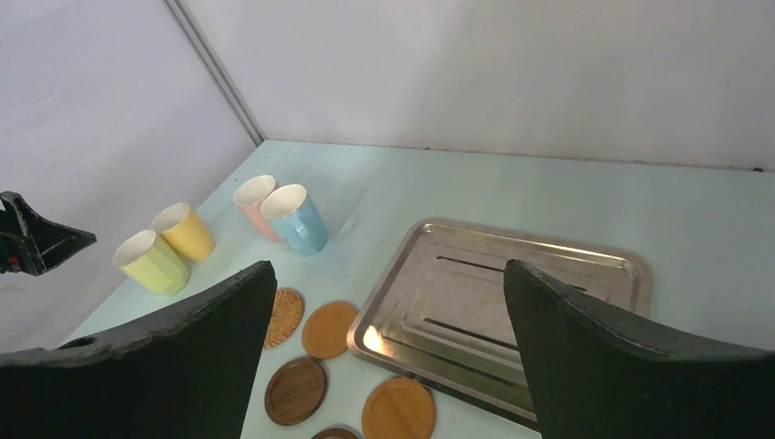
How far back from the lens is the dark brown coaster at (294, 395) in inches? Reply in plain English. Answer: 20 in from the camera.
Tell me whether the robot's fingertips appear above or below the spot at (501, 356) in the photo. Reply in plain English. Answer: The robot's fingertips appear above the spot at (501, 356) in the photo.
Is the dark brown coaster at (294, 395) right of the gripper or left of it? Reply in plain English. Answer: From what I can see, left.
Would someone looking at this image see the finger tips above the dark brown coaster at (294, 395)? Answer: Yes.
